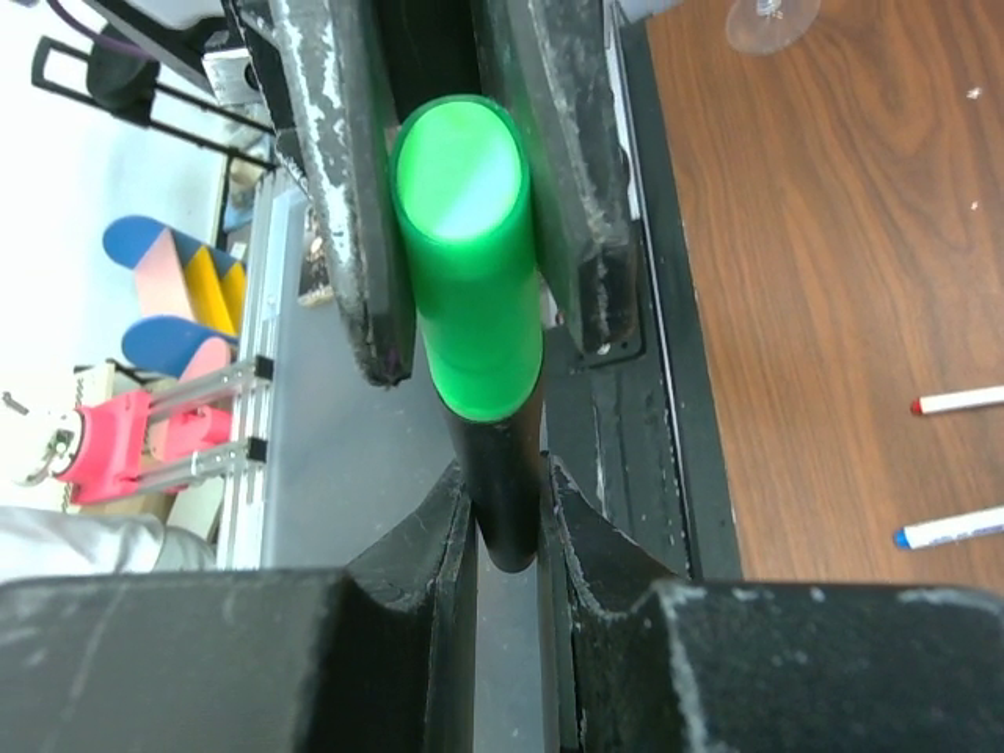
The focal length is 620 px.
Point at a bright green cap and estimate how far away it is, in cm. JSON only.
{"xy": [458, 165], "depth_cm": 6.3}
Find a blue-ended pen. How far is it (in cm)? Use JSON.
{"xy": [929, 532], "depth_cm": 37.5}
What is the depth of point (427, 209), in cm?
6.2
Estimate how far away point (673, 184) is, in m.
0.55
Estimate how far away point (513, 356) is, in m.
0.08
